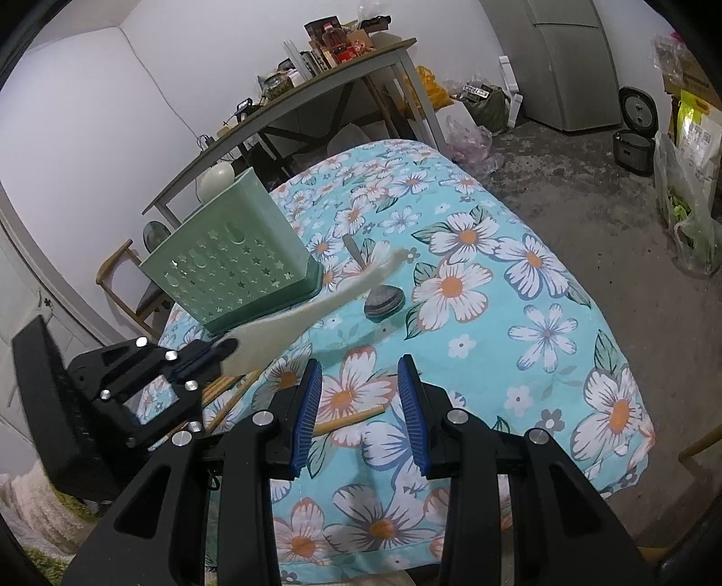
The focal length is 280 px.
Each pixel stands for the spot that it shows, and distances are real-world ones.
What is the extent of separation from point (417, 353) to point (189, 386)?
0.16 meters

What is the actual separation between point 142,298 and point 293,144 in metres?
1.42

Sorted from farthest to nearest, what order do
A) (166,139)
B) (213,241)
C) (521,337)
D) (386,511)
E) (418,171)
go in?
(166,139)
(418,171)
(213,241)
(521,337)
(386,511)

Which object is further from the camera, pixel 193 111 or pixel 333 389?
pixel 193 111

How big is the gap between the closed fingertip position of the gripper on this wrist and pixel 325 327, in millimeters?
125

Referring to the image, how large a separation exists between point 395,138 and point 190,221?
137.8 cm

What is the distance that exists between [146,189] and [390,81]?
1.77 metres

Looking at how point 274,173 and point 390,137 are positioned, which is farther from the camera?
point 274,173

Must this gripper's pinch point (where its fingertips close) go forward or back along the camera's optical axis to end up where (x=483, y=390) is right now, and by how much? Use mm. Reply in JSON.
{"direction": "forward", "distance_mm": 20}

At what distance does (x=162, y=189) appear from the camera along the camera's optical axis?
4.860 feet

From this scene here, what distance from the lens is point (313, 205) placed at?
45.9cm

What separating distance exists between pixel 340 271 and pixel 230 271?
0.12 metres

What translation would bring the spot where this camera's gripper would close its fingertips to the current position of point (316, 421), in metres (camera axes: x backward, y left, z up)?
(-0.057, 0.031, -0.053)

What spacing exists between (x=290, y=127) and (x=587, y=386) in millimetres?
1962

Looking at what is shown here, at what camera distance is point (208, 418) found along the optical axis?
0.24 metres

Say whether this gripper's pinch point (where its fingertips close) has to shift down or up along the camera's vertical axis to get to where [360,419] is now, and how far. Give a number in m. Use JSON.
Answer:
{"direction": "down", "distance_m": 0.045}

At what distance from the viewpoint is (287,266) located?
27.3 cm

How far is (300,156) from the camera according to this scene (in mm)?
1349

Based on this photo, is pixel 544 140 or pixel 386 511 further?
pixel 544 140

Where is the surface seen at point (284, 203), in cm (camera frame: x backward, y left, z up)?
(-53.4, 15.1, 19.6)

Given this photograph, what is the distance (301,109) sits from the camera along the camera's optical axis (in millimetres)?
1478

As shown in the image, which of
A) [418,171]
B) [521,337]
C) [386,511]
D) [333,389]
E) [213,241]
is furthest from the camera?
[418,171]

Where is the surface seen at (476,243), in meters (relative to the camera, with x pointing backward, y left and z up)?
(-0.226, -0.105, 0.049)

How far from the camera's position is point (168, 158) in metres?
1.55

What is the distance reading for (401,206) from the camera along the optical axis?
318 mm

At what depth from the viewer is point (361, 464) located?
15.3cm

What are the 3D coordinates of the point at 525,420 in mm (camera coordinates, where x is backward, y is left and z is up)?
(-127, -97, -70)
